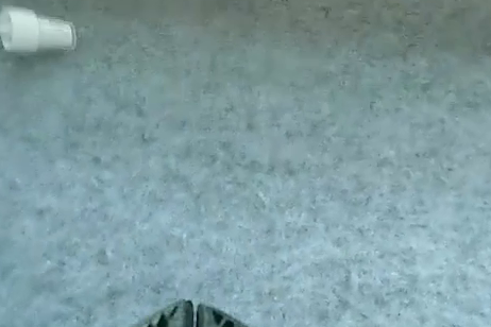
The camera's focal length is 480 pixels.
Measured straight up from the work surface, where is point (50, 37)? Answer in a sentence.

Its height is 17 mm.

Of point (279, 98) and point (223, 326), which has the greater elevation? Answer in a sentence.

Point (223, 326) is higher.

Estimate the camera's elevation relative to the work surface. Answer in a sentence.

It's 196 mm up.

